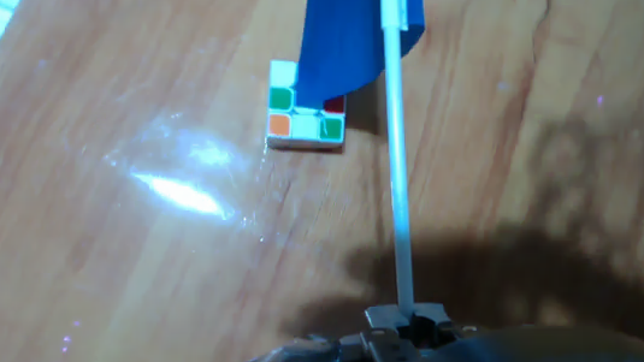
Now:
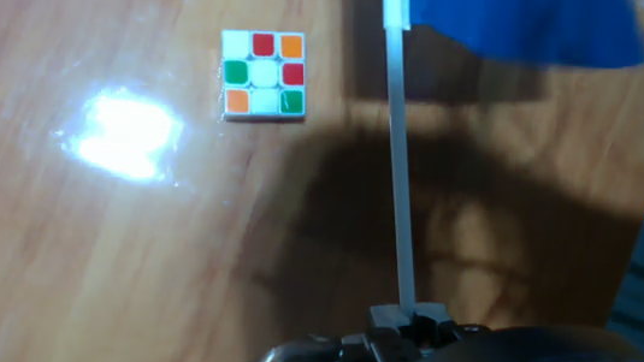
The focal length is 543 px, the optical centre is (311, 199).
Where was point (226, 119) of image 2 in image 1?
[270, 146]
